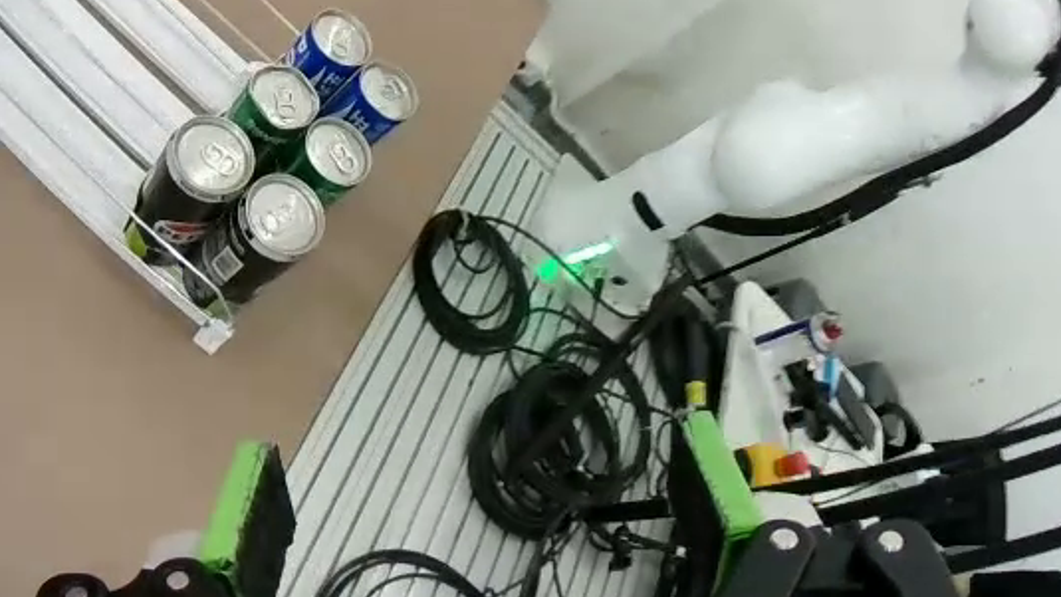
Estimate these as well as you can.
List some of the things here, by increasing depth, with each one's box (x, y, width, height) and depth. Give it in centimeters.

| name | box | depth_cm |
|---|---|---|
| black soda can | [125, 117, 129, 149] | 40.8 |
| black soda can | [182, 173, 143, 140] | 42.7 |
| green soda can | [226, 65, 93, 102] | 46.2 |
| green soda can | [288, 117, 85, 89] | 48.0 |
| blue soda can | [284, 10, 87, 93] | 51.6 |
| blue soda can | [321, 63, 97, 82] | 52.5 |
| red emergency stop button | [773, 452, 38, 26] | 95.6 |

